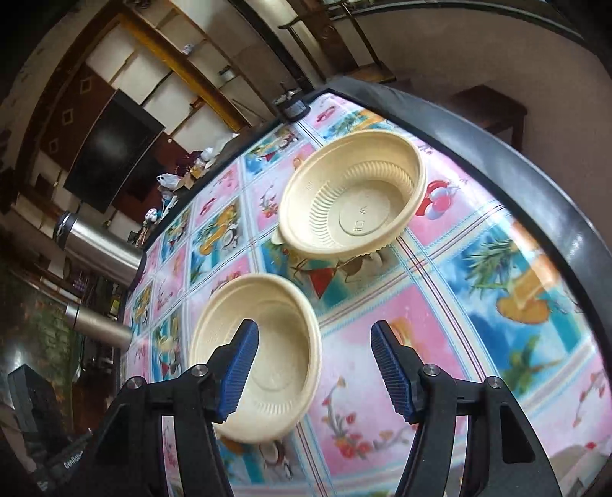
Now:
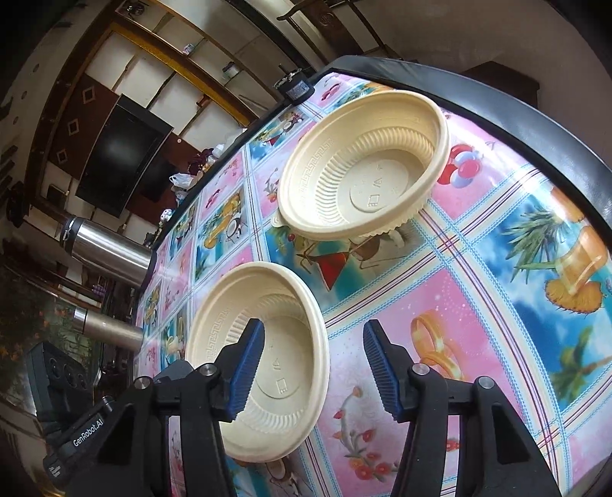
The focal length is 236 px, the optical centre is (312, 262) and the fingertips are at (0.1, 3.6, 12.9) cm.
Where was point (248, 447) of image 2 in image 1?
[242, 431]
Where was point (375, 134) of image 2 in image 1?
[365, 166]
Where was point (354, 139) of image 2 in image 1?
[346, 169]
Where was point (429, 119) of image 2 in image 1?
[411, 159]
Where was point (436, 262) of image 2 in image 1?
[407, 280]
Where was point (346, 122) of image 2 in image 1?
[340, 153]
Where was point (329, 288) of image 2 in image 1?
[319, 298]
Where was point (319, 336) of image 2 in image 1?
[315, 339]
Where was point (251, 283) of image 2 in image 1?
[251, 291]
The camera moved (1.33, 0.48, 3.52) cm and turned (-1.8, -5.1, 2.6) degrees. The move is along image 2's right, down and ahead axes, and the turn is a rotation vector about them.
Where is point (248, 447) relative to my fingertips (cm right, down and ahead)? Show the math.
Match in image 1: (242, 431)
Lens distortion: too large to triangulate
Estimated depth ~ 11.5 cm
Right of the camera ~ -4.2 cm
Down from the camera ~ 12.1 cm
From the fingertips = (right, down, depth) - fingertips = (-4.2, 12.1, 11.5) - (0.1, 3.6, 12.9) = (-4.3, 8.5, -1.4) cm
Would closing now pinch that exact spot? no
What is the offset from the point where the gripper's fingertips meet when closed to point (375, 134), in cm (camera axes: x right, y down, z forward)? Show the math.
Match in image 1: (365, 166)
Lens distortion: too large to triangulate
Estimated depth ~ 19.1 cm
Right of the camera ~ 5.9 cm
Down from the camera ~ -11.9 cm
From the fingertips = (right, down, depth) - fingertips = (5.9, -11.9, 19.1) - (0.1, 3.6, 12.9) = (5.8, -15.5, 6.2) cm
Would closing now pinch that exact spot? no
